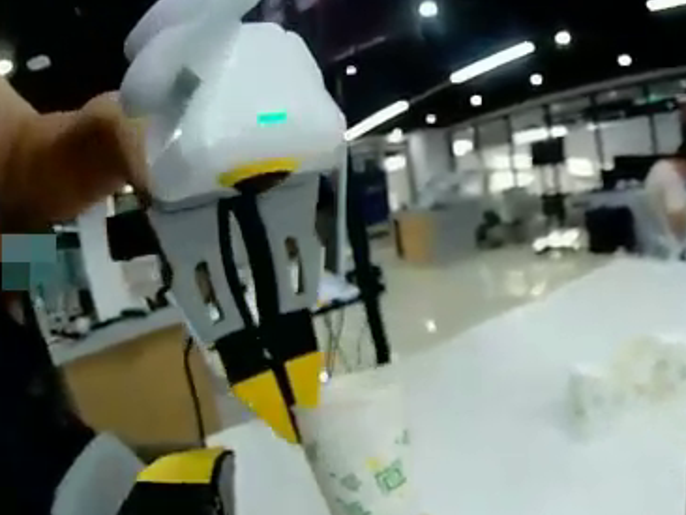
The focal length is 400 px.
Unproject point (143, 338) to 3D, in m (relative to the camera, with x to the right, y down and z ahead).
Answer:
(-0.998, 0.357, 1.742)

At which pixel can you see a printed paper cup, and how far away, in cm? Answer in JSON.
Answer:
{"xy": [362, 459], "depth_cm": 17.6}

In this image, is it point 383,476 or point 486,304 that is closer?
point 383,476

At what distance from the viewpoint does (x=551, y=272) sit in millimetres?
3886

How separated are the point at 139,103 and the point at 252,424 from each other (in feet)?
1.909

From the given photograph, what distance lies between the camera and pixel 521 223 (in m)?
5.389

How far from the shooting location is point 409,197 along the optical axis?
6.211 meters

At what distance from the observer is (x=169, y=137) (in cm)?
11.3

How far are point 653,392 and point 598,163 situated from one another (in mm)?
5843

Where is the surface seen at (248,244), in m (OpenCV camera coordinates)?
(-0.047, -0.007, 0.192)

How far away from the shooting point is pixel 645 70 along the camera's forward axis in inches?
154.97

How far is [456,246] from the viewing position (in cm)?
546.0

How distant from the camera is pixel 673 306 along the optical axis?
0.576 m

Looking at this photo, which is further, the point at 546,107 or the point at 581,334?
the point at 546,107

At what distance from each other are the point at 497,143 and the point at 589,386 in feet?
19.255

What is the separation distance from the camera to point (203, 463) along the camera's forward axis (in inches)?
3.87

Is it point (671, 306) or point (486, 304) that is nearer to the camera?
point (671, 306)

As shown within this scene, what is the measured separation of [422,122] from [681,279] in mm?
5691
